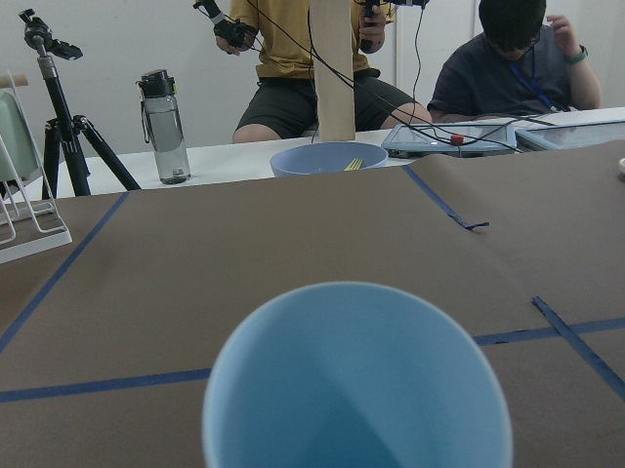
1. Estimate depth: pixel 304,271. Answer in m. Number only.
0.409
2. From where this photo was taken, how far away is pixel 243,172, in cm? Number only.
102.9
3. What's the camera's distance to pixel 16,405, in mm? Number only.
285
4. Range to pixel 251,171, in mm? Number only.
1033
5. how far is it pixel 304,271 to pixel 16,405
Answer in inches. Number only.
9.1
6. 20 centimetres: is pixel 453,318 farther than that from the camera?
Yes.
